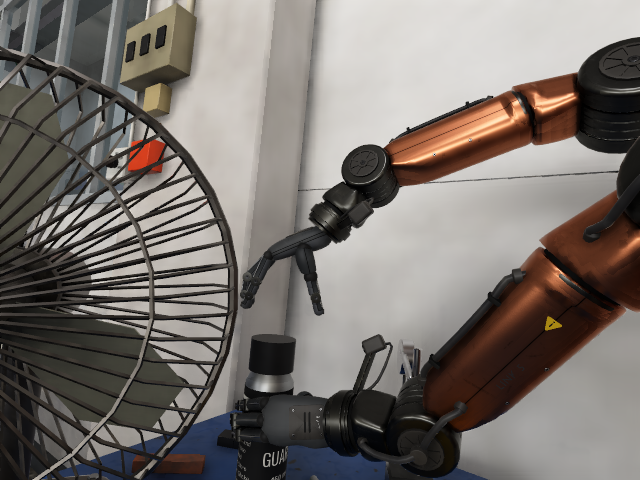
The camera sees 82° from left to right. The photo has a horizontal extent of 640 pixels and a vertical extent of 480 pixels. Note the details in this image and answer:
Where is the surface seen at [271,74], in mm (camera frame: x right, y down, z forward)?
(-120, -409, 913)

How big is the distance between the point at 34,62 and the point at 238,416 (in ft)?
1.328

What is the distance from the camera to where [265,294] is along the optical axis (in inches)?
36.11

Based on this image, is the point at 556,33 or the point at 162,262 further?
the point at 162,262

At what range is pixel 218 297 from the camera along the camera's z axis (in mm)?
892

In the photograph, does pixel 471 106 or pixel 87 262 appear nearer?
pixel 471 106

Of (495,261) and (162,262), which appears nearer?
(495,261)

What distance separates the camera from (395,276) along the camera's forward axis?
0.836 metres

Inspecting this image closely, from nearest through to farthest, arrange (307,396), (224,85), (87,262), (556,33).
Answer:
(307,396) < (556,33) < (224,85) < (87,262)

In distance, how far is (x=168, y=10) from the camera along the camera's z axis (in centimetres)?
104.4

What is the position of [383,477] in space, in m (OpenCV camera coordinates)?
(0.100, 0.376, 0.584)

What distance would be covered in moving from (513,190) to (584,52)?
27.6cm

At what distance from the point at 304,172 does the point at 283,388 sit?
0.668 m

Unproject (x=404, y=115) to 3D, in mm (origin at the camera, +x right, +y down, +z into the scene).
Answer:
(199, -294, 871)

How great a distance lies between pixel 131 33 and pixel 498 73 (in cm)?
107.5

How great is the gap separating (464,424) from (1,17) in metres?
4.155

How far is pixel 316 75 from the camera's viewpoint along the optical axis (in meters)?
1.037

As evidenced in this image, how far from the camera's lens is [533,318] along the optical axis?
0.278 metres

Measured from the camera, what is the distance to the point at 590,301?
255 mm

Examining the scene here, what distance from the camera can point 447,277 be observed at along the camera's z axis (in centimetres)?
77.2

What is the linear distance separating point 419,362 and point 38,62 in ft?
1.743

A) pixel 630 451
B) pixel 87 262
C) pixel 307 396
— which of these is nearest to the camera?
pixel 307 396

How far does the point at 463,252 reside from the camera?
76.0cm
